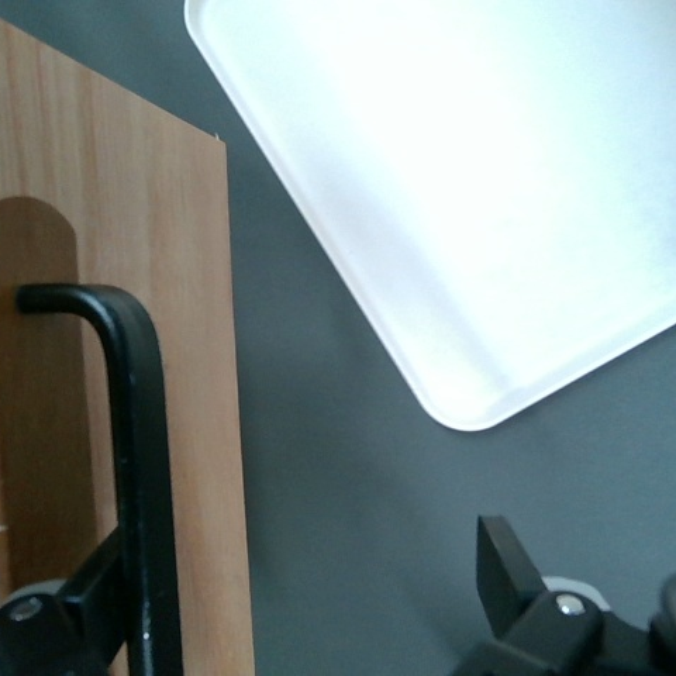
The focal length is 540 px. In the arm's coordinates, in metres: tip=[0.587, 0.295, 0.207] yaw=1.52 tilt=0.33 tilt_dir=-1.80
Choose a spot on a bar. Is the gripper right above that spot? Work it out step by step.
Bar: pixel (142, 465)
Spot straight below the gripper: (440, 393)
Error right in the image ~ -0.021 m
Error up in the image ~ 0.028 m (measured in the arm's xy plane; from this camera angle, the point appears below the landing spot)
Image right, in the arm's axes = (cos(yaw), sin(yaw)) = (cos(1.52), sin(1.52)) = (0.051, 0.999)
Image up, in the arm's axes = (-sin(yaw), cos(yaw)) = (-0.999, 0.051)
Move = error right * image right + error up * image up = -0.021 * (0.051, 0.999) + 0.028 * (-0.999, 0.051) = (-0.029, -0.020) m
New position = tip + move = (0.587, 0.295) + (-0.029, -0.020) = (0.558, 0.275) m
Distance to move = sqrt((-0.029)**2 + (-0.020)**2) = 0.035 m
Lined up (within 0.02 m)? 0.035 >= 0.02, so no
